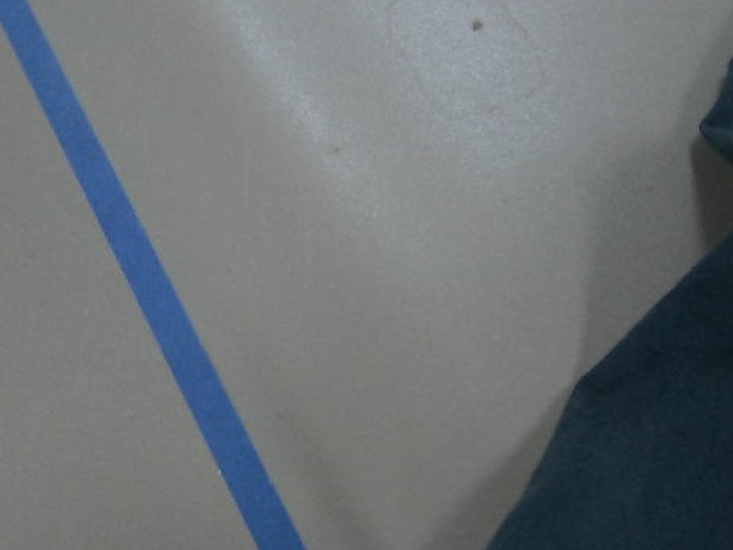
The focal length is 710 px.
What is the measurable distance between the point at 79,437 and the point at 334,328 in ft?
0.23

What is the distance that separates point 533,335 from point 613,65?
90 millimetres

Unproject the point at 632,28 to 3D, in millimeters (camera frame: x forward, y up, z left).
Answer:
(222, 77, -83)

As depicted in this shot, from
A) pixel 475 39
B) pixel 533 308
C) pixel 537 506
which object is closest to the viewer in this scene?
pixel 537 506

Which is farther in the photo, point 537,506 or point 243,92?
point 243,92

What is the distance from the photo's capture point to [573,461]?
0.18m

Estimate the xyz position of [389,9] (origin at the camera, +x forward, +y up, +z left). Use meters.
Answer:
(0.222, 0.082, -0.007)

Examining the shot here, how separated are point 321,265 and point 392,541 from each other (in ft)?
0.24

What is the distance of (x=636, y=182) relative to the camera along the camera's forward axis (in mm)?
207

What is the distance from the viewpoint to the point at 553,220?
20.2cm

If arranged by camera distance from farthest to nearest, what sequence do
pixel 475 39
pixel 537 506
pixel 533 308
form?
pixel 475 39, pixel 533 308, pixel 537 506

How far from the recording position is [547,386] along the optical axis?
0.618 ft

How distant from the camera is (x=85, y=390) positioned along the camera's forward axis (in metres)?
0.18

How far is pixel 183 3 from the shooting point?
0.721 ft

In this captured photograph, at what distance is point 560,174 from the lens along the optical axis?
20.7cm

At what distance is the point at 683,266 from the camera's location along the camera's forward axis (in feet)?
0.66

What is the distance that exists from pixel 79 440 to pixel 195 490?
3.2cm

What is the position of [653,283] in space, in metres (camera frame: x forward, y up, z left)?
(0.198, -0.002, -0.080)

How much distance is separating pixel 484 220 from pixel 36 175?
4.97 inches

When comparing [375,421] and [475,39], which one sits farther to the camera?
[475,39]

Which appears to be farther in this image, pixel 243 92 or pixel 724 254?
pixel 243 92

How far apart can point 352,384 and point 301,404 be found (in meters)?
0.01

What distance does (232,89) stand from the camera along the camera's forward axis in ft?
0.69
